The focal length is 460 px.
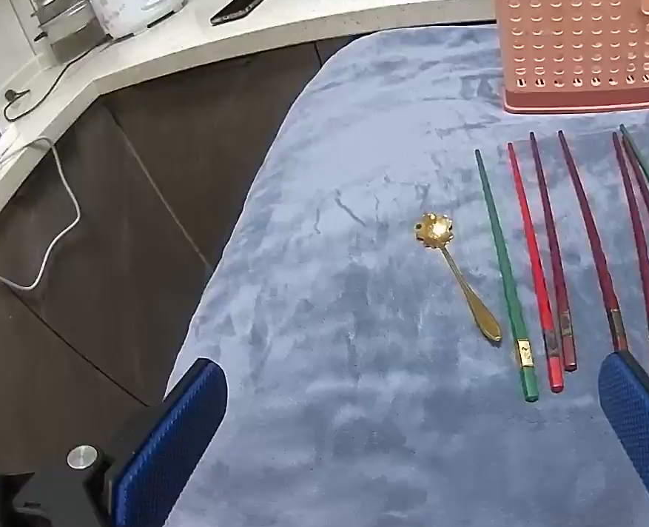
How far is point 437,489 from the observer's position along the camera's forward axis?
219mm

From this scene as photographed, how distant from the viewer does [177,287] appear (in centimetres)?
115.0

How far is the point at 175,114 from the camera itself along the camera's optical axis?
86.3cm

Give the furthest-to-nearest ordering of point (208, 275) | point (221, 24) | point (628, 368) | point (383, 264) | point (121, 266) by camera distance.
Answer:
1. point (208, 275)
2. point (121, 266)
3. point (221, 24)
4. point (383, 264)
5. point (628, 368)

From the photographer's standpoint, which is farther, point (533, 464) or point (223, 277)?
point (223, 277)

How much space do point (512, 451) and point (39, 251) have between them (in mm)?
839

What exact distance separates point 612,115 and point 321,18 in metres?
0.455

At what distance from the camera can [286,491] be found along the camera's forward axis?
24.6 centimetres

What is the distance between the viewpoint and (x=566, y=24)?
0.322m

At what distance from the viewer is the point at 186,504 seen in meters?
0.258

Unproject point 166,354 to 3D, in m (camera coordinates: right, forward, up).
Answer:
(-0.404, 1.093, -0.232)

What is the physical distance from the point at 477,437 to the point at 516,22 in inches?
13.55

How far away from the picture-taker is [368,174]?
16.19 inches

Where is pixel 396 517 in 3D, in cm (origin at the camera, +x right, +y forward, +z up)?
(3.3, 21.8, -13.8)

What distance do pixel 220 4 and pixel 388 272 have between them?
863 millimetres

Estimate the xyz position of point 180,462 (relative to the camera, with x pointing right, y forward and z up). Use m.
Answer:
(-0.033, 0.090, -0.043)

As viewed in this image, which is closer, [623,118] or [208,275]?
[623,118]

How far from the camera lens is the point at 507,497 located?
7.97 inches

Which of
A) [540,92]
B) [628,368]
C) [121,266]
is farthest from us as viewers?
[121,266]

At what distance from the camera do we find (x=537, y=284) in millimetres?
276

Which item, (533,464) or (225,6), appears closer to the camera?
(533,464)

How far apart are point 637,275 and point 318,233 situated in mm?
248

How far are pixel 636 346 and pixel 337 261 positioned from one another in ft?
0.725
